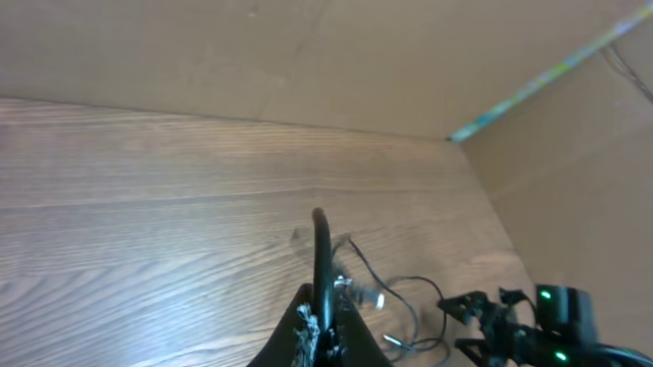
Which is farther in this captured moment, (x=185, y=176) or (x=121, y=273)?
(x=185, y=176)

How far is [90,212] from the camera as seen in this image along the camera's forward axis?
1.417ft

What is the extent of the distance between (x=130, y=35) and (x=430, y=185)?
29.08 inches

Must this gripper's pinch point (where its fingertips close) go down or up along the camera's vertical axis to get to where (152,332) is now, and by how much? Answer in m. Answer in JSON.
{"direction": "down", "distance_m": 0.150}

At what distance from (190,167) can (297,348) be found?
0.531 m

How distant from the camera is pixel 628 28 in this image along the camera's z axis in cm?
77.2

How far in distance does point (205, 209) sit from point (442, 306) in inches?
18.05

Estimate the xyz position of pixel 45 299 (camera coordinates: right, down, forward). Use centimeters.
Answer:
(-31.6, 12.9, 36.7)

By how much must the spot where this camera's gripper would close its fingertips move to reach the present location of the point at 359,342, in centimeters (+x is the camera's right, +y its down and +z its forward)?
(0.7, -0.4, -3.4)

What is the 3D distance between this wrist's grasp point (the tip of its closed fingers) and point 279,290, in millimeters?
453

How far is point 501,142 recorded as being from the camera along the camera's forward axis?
100.7 cm

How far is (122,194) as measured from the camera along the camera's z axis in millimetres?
465

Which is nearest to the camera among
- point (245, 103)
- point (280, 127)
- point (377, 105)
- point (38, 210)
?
point (38, 210)

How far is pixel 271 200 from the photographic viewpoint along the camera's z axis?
597 millimetres

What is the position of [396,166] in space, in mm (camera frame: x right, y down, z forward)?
(177, -45, 854)

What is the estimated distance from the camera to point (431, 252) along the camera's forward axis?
2.510 ft

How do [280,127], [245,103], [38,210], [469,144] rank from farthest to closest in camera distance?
[469,144]
[280,127]
[245,103]
[38,210]

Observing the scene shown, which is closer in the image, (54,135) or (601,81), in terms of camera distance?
(54,135)

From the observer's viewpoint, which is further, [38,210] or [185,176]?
[185,176]

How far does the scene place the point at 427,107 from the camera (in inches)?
33.34

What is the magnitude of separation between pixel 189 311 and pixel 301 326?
436mm

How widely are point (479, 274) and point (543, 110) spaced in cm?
49.3

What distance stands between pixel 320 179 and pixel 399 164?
0.272 metres

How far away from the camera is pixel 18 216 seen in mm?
390

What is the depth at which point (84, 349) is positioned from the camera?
0.365 meters

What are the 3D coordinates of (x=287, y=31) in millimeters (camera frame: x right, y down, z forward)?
(-61, -232, 502)

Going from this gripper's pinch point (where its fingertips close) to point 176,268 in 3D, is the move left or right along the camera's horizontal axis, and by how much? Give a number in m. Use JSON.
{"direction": "left", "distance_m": 0.209}
